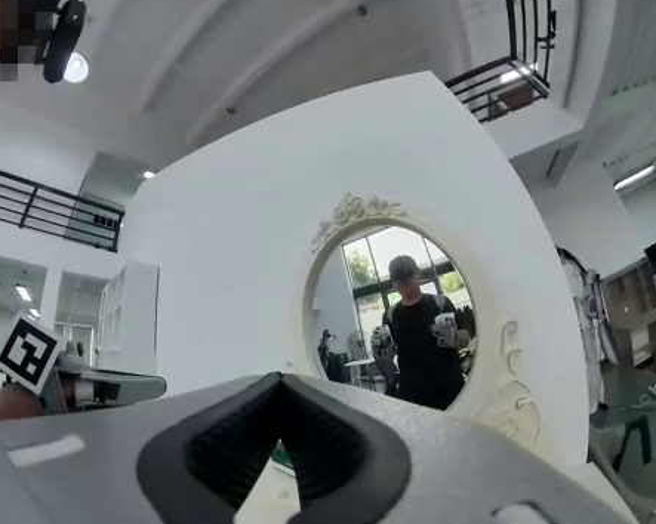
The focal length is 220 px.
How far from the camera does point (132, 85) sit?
2576 millimetres

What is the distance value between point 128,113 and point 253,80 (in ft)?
9.064

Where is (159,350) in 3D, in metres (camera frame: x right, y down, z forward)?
(-1.082, 0.589, 1.138)

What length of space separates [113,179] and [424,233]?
565.8 centimetres

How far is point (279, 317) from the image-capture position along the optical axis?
2.305 ft

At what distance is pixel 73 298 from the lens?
2.293m

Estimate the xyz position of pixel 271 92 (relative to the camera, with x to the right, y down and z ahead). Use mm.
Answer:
(-976, -3396, 3748)

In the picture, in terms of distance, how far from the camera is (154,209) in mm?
1744

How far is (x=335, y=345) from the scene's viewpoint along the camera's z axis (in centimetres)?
61.4

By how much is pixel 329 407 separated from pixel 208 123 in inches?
219.54

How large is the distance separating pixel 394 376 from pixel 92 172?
19.159 ft

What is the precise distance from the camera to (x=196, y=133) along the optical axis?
4080mm

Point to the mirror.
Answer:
(409, 326)

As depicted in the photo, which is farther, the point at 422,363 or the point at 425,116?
the point at 425,116

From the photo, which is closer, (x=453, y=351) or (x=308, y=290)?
(x=453, y=351)

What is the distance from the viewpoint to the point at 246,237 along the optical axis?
0.875m

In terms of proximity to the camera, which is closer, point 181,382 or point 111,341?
point 181,382

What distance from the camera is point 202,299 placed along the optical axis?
96.0cm
